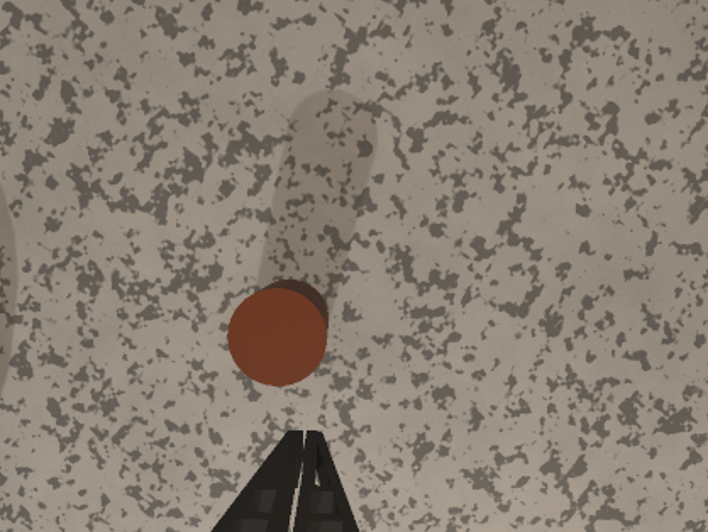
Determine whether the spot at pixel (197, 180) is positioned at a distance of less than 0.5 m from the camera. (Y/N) Y.
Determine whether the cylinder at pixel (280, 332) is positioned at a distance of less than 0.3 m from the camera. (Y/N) Y.
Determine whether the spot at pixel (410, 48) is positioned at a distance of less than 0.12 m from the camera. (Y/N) N.
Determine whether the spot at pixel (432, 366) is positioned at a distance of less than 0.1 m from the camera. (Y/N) N.
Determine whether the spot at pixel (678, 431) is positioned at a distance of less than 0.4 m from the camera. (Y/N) Y.
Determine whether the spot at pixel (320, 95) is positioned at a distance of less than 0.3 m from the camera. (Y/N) Y.
